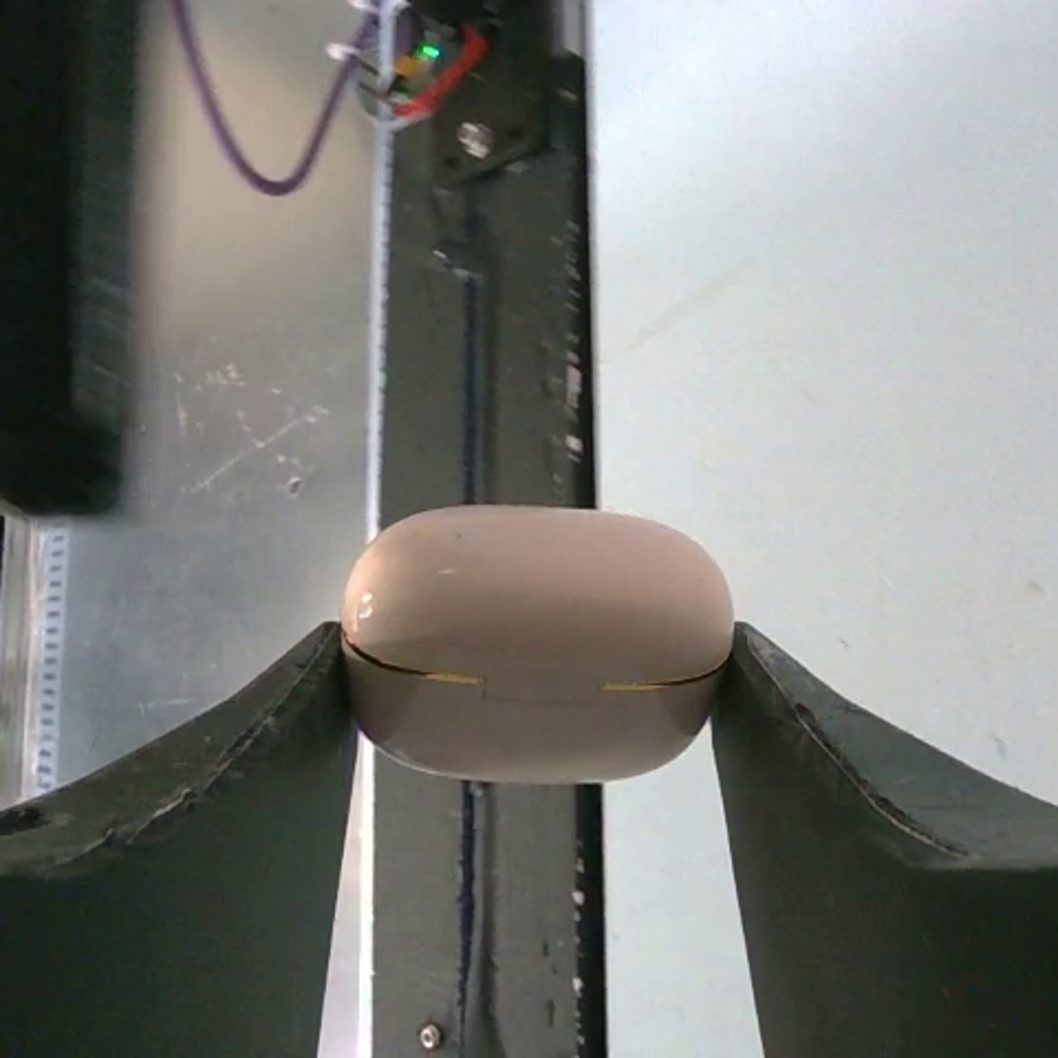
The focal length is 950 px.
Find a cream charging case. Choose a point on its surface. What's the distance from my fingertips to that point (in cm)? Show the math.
Where the fingertips would meet: at (540, 642), depth: about 14.9 cm
Cream charging case: at (538, 644), depth: about 12.0 cm
Ahead = object depth - fingertip depth = 12.0 - 14.9 = -2.9 cm
Right of the fingertips: about 0.0 cm
Down from the fingertips: about -0.3 cm
Straight-line distance = sqrt(ahead^2 + right^2 + down^2) = sqrt((-2.9)^2 + 0.0^2 + (-0.3)^2) = 2.9 cm
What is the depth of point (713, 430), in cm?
35.0
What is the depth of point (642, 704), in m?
0.125
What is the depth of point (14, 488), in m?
0.093
